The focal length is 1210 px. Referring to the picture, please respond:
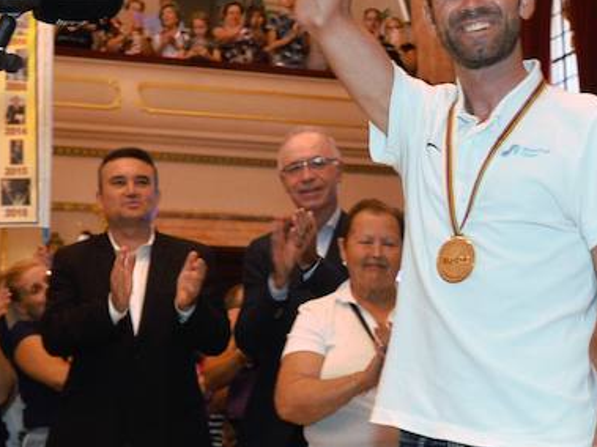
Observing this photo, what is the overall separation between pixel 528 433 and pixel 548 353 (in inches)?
4.4

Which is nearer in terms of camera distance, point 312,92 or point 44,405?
point 44,405

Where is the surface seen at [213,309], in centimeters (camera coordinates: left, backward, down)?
(25, -357, 25)

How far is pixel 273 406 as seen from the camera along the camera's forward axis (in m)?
3.67

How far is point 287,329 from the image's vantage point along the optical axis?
3.63 m

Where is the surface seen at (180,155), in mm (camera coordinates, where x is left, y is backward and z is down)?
(985, -10110, -572)

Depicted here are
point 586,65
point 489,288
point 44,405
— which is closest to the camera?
point 489,288

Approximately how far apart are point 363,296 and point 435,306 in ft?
5.13

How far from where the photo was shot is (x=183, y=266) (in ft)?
11.7

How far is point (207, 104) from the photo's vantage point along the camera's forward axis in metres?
10.1

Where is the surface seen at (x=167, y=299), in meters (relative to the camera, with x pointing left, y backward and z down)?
(0.38, -3.55, 0.22)

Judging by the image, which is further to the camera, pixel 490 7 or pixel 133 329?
pixel 133 329

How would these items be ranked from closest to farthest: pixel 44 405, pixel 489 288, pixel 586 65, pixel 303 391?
pixel 489 288 → pixel 303 391 → pixel 44 405 → pixel 586 65

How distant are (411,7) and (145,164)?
334 inches

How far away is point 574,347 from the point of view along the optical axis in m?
1.71

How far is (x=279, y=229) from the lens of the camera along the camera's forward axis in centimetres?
331

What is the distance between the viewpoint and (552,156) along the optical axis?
5.76 feet

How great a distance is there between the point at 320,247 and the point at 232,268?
6.71 metres

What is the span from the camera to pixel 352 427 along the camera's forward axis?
129 inches

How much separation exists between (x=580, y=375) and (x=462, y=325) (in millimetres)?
167

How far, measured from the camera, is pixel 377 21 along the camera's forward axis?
35.3 ft

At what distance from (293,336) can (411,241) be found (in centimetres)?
143

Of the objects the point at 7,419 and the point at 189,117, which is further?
the point at 189,117
